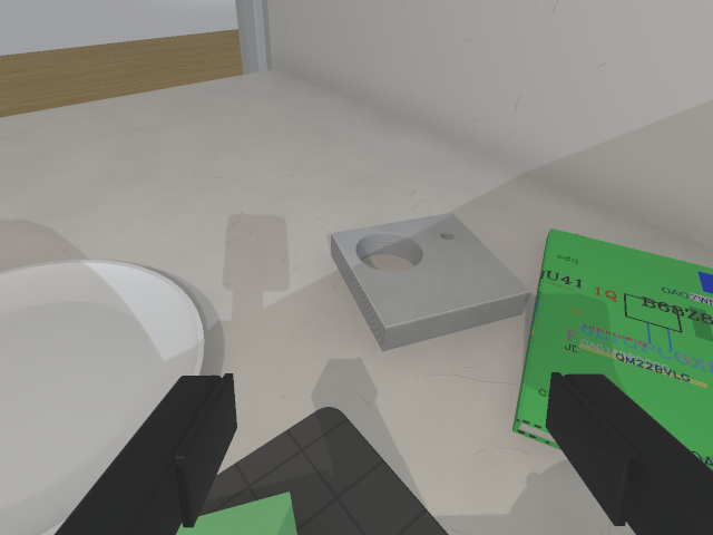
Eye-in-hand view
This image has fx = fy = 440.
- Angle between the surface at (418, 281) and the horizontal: 0 degrees
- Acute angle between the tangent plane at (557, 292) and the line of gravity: 90 degrees
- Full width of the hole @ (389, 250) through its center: 4.3 cm
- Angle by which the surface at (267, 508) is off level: 0 degrees
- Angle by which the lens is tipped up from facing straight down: 51 degrees
